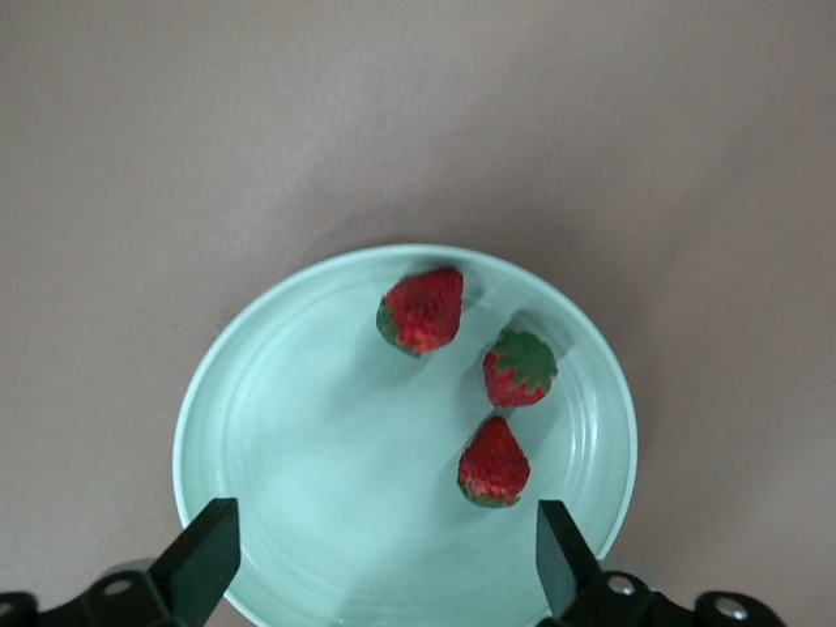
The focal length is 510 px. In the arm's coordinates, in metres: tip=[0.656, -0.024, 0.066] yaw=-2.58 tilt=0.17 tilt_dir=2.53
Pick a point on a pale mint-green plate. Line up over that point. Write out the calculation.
Pale mint-green plate: pixel (335, 434)
Going straight down, the gripper lands at: (389, 419)
Error right in the picture ≈ -0.025 m
Error up in the picture ≈ -0.006 m
Picture right, in the arm's axes = (cos(yaw), sin(yaw)) = (cos(-2.58), sin(-2.58)) = (-0.846, -0.533)
Picture up, in the arm's axes = (-sin(yaw), cos(yaw)) = (0.533, -0.846)
Move = error right * picture right + error up * picture up = -0.025 * (-0.846, -0.533) + (-0.006) * (0.533, -0.846) = (0.018, 0.018) m
Goal = tip + move = (0.656, -0.024) + (0.018, 0.018) = (0.674, -0.006) m
Length of the move = sqrt(0.018^2 + 0.018^2) = 0.025 m
Lined up before moving (within 0.02 m)? 0.025 >= 0.02, so no
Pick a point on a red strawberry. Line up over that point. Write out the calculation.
Red strawberry: pixel (419, 312)
Going straight down, the gripper lands at: (389, 419)
Error right in the picture ≈ 0.014 m
Error up in the picture ≈ 0.054 m
Picture right, in the arm's axes = (cos(yaw), sin(yaw)) = (cos(-2.58), sin(-2.58)) = (-0.846, -0.533)
Picture up, in the arm's axes = (-sin(yaw), cos(yaw)) = (0.533, -0.846)
Move = error right * picture right + error up * picture up = 0.014 * (-0.846, -0.533) + 0.054 * (0.533, -0.846) = (0.017, -0.053) m
Goal = tip + move = (0.656, -0.024) + (0.017, -0.053) = (0.673, -0.077) m
Length of the move = sqrt(0.017^2 + (-0.053)^2) = 0.056 m
Lined up before moving (within 0.02 m)? 0.056 >= 0.02, so no
